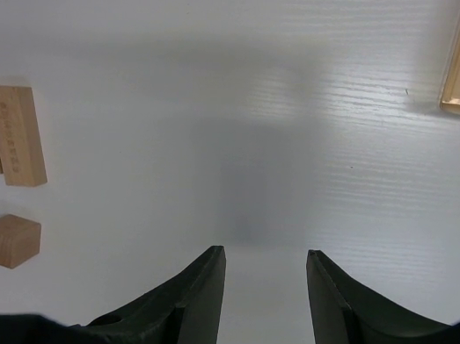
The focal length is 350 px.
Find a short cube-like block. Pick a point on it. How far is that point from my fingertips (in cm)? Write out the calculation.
Where the fingertips would meet: at (262, 257), depth ~ 14.9 cm
Short cube-like block: at (10, 240), depth ~ 26.7 cm
Ahead = object depth - fingertip depth = 26.7 - 14.9 = 11.8 cm
Right of the fingertips ~ -19.9 cm
Down from the fingertips ~ 0.5 cm
Total distance = sqrt(ahead**2 + right**2 + down**2) = sqrt(11.8**2 + (-19.9)**2 + 0.5**2) = 23.1 cm
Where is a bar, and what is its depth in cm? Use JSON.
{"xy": [17, 134], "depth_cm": 25.6}
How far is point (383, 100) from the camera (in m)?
0.237
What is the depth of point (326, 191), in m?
0.260
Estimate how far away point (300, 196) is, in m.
0.263
